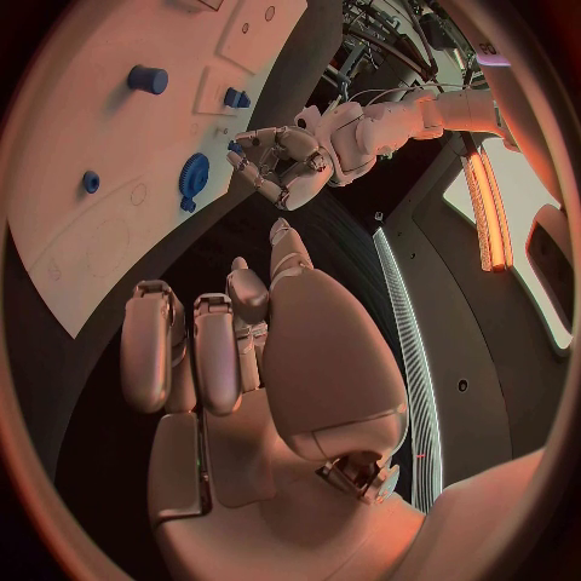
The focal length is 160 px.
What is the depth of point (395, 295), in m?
2.027
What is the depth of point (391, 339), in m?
1.478
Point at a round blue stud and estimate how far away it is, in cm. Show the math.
Position in the image: (194, 176)
Endpoints: (184, 196), (204, 156)
Size in pixels = √((204 - 184)² + (196 - 156)²) = 45 px
Actual size ≈ 5.9 cm
Distance from the camera = focal length × actual size / size in pixels = 160 × 5.9 / 45 = 21.0 cm
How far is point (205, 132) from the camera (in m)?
0.181
